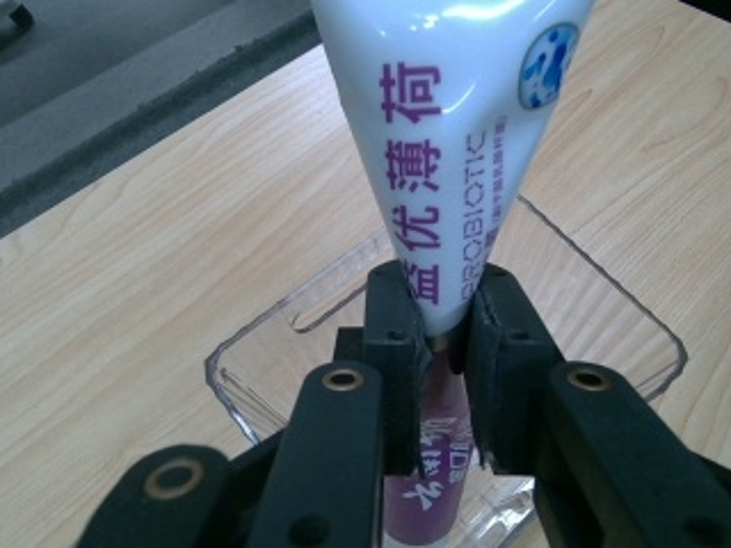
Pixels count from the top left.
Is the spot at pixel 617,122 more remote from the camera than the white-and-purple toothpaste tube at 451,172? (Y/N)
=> Y
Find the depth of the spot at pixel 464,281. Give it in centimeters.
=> ~8.3 cm
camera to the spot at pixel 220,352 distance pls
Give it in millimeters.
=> ~139 mm
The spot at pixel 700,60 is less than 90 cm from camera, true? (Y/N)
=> Y
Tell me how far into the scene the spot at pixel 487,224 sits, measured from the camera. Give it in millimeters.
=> ~75 mm
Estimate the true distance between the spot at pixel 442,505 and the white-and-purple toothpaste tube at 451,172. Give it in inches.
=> ~4.3 in
